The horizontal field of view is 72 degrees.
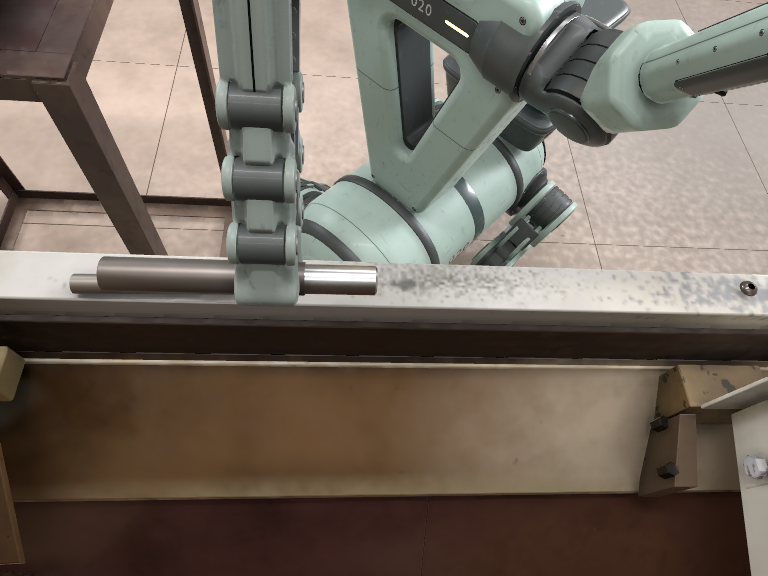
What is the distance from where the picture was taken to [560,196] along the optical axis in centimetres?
108.3

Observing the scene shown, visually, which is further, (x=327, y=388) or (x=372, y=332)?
(x=327, y=388)

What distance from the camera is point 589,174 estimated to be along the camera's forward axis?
5.175 ft

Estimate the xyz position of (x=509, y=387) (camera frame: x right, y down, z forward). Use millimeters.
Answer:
(112, 89, 474)

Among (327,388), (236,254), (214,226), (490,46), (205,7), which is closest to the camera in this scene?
(236,254)

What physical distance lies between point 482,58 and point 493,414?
389 mm

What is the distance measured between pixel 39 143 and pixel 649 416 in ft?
5.175

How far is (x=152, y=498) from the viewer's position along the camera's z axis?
45.8 centimetres

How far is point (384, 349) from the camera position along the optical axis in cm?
44.7

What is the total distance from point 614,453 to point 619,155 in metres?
1.364

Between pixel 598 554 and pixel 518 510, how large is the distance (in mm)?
107

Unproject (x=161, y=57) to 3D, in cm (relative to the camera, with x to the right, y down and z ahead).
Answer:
(-68.3, -70.8, 162.8)

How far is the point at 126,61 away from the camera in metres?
1.604

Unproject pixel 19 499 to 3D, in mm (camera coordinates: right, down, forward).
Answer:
(-307, 178, 446)

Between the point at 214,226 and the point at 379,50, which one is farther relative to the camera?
the point at 214,226

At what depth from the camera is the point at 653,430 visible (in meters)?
0.490

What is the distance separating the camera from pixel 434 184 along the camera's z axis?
0.818m

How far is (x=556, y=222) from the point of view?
1075 mm

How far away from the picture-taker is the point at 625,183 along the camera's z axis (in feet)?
5.167

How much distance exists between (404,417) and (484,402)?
73 millimetres

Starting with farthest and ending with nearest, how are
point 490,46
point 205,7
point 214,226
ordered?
point 205,7, point 214,226, point 490,46

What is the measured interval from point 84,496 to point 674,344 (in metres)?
0.520

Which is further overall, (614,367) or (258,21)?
(614,367)
